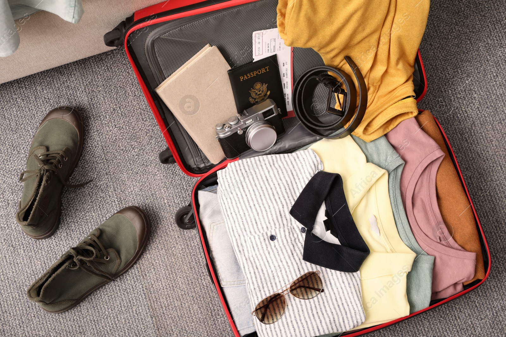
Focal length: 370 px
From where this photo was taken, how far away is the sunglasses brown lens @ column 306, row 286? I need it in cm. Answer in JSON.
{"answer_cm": 66.2}
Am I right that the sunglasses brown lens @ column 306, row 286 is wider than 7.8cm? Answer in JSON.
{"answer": false}
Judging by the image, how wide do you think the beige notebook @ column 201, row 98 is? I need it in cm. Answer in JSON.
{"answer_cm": 13.1}
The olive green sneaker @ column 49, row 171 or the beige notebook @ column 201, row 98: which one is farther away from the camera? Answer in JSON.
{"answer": "olive green sneaker"}
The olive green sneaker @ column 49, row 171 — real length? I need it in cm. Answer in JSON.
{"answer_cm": 30.6}
